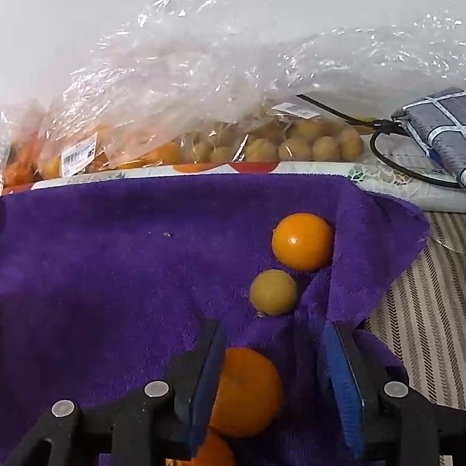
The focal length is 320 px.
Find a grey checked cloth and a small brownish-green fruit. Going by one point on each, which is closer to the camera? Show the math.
Grey checked cloth: at (448, 114), depth: about 19.7 cm
Small brownish-green fruit: at (273, 291), depth: about 15.5 cm
Compare the depths: 15.5 < 19.7
Closer to the camera: small brownish-green fruit
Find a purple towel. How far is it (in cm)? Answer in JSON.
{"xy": [104, 277], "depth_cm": 19.1}
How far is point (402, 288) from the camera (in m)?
0.176
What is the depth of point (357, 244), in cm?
15.6
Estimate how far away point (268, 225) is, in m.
0.198
